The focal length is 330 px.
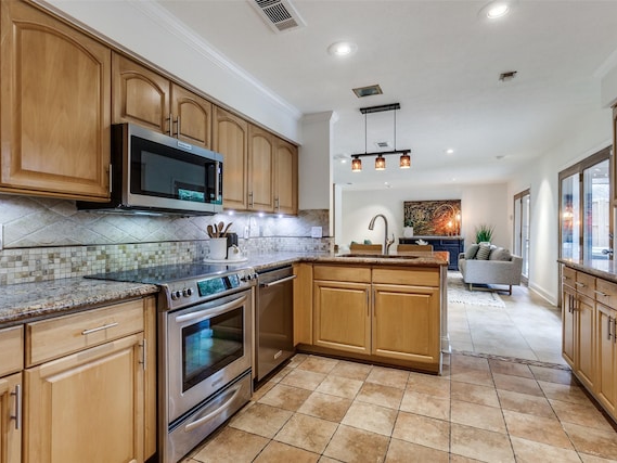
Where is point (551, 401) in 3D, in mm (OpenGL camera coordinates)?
(1615, -1135, -2282)

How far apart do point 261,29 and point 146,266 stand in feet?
5.61

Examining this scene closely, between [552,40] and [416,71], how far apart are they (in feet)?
2.81

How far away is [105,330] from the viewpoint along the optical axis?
1317 millimetres

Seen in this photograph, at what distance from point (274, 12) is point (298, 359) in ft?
8.65

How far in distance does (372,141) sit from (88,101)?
12.4 feet

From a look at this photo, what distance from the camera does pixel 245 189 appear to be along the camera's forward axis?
9.32 ft

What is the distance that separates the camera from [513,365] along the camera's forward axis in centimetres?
288

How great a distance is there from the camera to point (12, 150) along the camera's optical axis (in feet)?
4.24

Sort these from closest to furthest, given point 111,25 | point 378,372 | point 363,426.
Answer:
point 111,25, point 363,426, point 378,372

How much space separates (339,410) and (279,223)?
211cm

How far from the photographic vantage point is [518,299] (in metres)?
5.46

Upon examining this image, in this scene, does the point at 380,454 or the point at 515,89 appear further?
the point at 515,89

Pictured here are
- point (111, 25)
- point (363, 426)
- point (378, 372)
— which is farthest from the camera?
point (378, 372)

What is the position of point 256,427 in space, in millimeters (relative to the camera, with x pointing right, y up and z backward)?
(-306, -1142, -1931)

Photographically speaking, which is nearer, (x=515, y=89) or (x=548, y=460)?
(x=548, y=460)

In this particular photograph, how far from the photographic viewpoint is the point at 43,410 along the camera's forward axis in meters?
1.12

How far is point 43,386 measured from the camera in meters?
1.12

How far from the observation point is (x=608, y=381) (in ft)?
6.45

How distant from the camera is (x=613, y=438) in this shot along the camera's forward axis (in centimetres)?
188

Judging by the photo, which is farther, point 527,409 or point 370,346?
point 370,346

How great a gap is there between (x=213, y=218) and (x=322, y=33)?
1.67 m

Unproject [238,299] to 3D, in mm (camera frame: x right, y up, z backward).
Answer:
(-440, -423, -2052)
